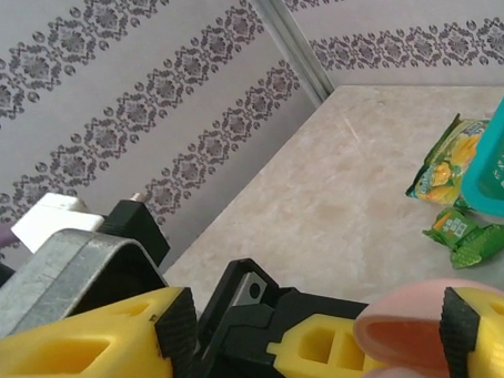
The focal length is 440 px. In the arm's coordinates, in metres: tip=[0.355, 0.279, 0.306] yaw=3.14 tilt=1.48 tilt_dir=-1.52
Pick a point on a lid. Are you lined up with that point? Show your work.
Lid: at (406, 329)
Where the gripper would land if it went straight down: (378, 376)
Error right in the image ≈ 0.012 m
Error up in the image ≈ 0.004 m
Image right, in the arm's axes = (cos(yaw), sin(yaw)) = (cos(3.14), sin(3.14)) = (-1.000, 0.002)
Image up, in the arm's axes = (-sin(yaw), cos(yaw)) = (-0.002, -1.000)
Move = error right · image right + error up · image up = 0.012 · (-1.000, 0.002) + 0.004 · (-0.002, -1.000) = (-0.012, -0.004) m
New position = tip + move = (0.355, 0.279) + (-0.012, -0.004) = (0.343, 0.275) m
Distance to move = √((-0.012)² + (-0.004)²) = 0.013 m
Lined up (within 0.02 m)? 0.013 < 0.02, so yes
